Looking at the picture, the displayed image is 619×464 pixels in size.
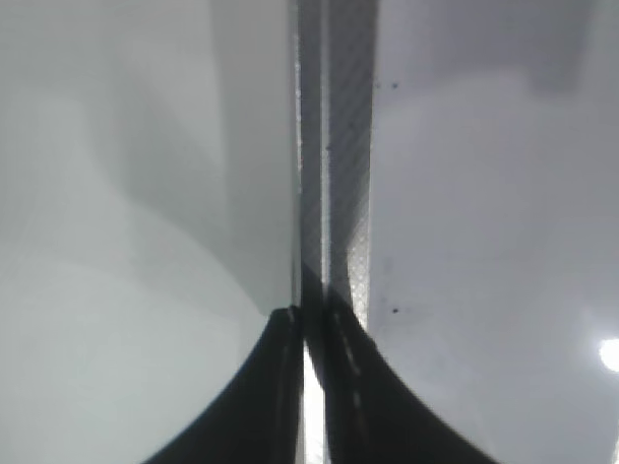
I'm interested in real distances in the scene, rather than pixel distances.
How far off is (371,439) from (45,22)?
109 mm

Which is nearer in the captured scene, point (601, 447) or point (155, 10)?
point (155, 10)

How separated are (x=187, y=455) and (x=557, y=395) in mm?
139

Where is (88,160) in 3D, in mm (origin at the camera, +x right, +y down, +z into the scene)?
(-55, -18, 125)

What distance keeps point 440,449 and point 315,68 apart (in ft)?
0.277

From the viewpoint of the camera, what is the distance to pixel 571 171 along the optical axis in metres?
0.134

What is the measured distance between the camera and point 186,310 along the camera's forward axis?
14.3 centimetres

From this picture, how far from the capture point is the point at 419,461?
64mm

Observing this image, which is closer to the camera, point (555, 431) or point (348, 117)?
point (348, 117)

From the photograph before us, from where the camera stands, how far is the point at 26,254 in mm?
131

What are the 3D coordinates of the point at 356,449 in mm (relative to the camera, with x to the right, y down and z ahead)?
(6, 29, 68)

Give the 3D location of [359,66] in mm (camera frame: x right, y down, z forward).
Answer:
(12, -39, 116)

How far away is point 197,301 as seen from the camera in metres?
0.142

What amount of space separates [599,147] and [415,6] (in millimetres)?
63

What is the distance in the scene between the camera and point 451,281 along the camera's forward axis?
0.141m

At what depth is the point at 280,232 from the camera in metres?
0.135

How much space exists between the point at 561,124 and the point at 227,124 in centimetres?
8.5

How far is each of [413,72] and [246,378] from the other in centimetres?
7.9

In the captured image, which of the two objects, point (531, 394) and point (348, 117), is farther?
point (531, 394)

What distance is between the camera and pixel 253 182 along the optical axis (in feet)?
0.425

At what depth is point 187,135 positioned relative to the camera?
0.125 metres
